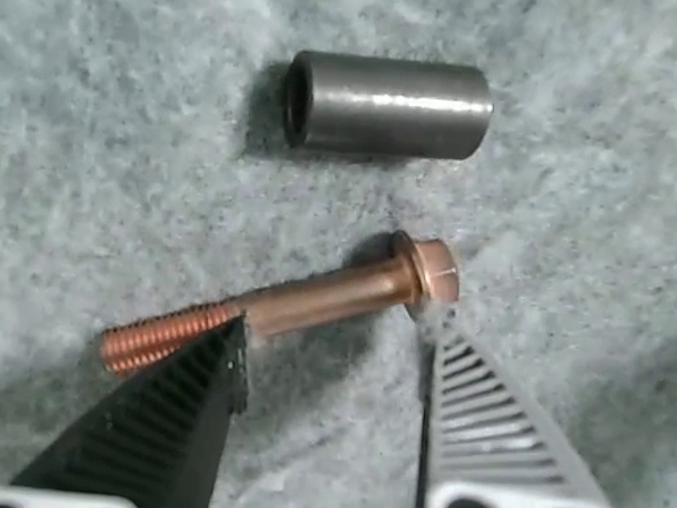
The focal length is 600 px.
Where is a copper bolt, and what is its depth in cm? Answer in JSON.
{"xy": [298, 299], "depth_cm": 11.8}
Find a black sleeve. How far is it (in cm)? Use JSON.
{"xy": [387, 105], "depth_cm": 9.8}
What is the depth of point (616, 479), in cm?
18.3
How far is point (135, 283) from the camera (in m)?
0.11
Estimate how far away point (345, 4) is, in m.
0.10
